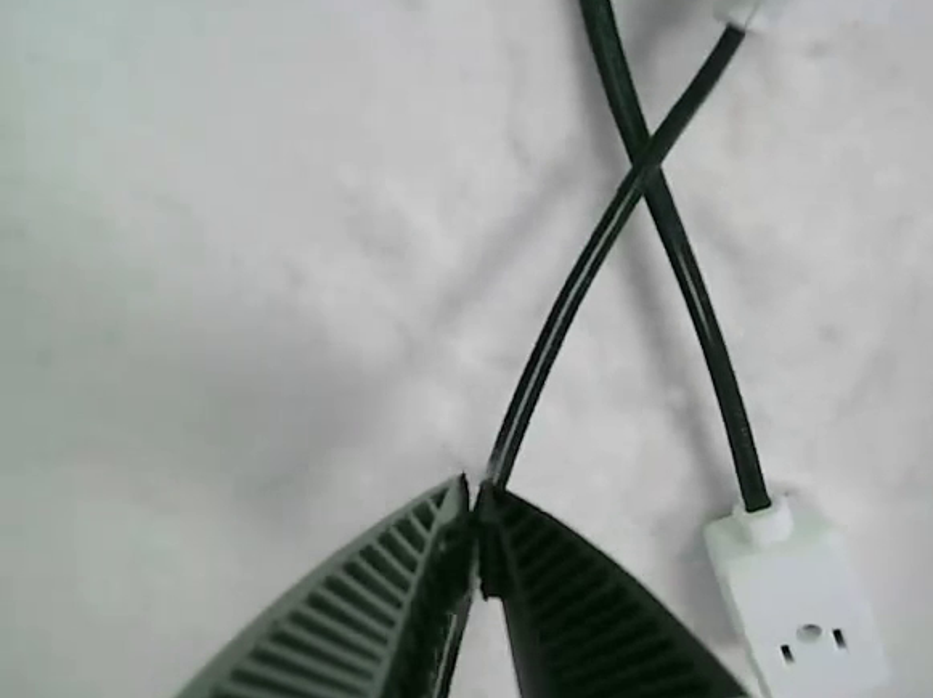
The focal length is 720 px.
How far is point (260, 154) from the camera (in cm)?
13.2
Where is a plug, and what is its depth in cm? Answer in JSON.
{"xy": [790, 588], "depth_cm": 15.7}
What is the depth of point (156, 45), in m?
0.124
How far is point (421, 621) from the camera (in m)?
0.099
